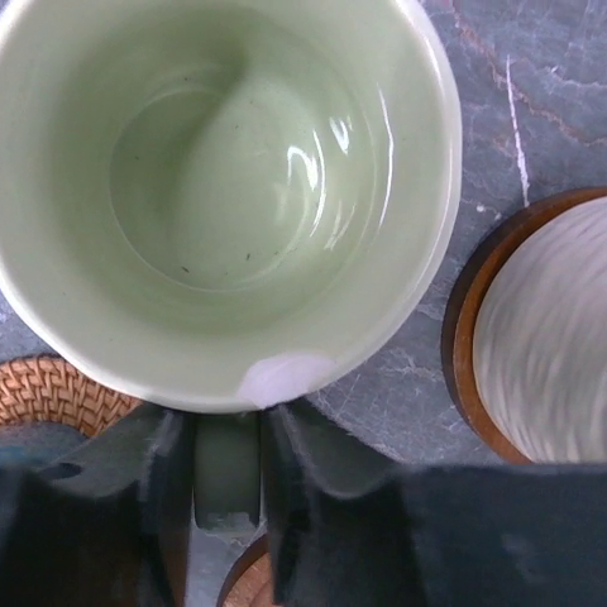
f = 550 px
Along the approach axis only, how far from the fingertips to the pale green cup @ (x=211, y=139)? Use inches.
~2.0 inches
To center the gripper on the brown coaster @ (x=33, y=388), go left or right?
Left
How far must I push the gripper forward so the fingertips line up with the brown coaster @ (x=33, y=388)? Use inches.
~0.8 inches
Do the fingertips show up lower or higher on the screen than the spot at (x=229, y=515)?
Higher
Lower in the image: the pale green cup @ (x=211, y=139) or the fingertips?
The fingertips
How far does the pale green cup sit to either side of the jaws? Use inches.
Left by 0.2 inches
